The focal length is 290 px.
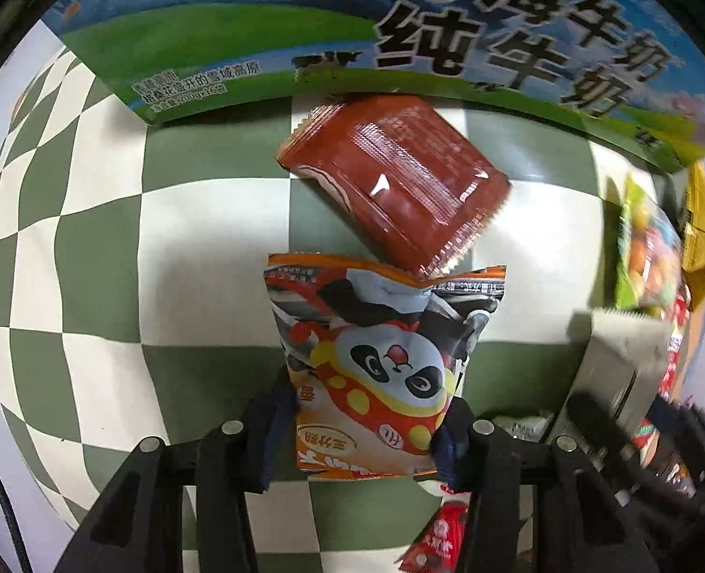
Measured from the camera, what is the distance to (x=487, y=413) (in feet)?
0.393

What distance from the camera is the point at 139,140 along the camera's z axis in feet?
0.378

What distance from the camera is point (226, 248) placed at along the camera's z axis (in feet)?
0.383

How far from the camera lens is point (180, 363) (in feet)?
0.384

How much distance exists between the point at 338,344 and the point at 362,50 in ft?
0.348

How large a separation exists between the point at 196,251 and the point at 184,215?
0.063ft

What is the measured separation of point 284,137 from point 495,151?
0.320ft

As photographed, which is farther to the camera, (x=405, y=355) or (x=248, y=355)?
(x=248, y=355)

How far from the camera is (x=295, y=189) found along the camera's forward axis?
4.64 inches

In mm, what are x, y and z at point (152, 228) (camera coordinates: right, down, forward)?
(-96, -29, 115)

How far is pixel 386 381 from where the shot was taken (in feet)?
0.263

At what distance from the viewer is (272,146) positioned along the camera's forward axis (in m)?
0.117

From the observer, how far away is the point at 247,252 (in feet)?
0.384

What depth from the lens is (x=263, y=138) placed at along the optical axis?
0.385 ft

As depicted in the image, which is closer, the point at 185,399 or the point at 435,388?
the point at 435,388

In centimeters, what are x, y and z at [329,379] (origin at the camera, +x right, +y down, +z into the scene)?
(-0.7, 2.8, 8.6)

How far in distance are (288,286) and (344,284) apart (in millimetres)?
18

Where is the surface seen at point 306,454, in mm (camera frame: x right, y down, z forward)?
(-18, 63, 97)

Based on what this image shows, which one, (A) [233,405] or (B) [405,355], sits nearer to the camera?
(B) [405,355]

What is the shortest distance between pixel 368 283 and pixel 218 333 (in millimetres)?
77

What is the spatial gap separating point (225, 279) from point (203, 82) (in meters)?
0.088
